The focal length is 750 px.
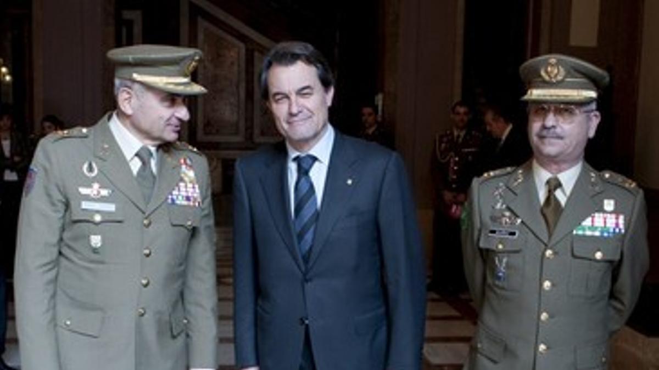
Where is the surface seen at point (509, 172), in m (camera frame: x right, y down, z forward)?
(0.54, -0.04, 2.24)

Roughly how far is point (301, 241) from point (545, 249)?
0.67 m

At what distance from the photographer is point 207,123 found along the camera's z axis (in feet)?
41.6

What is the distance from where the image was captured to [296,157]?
2000mm

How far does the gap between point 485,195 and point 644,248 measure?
0.47 metres

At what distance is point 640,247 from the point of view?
2.12 meters

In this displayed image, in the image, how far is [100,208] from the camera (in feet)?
6.53

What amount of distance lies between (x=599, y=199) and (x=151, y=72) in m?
1.28

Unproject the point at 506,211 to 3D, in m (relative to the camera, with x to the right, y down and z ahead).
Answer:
(0.51, 0.08, 2.14)

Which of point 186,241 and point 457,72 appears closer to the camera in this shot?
point 186,241

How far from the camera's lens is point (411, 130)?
6738 mm

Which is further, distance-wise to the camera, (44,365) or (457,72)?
(457,72)

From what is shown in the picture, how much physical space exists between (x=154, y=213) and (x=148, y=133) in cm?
22

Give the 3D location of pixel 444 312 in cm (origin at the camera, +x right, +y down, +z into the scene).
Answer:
(85, 94, 552)

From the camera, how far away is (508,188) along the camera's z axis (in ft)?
7.13

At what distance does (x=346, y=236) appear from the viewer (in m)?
1.97

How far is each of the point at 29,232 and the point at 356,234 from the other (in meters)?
0.85

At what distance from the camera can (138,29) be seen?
12.3 meters

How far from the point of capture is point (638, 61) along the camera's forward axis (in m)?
5.82

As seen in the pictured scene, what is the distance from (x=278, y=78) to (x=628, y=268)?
3.62 ft
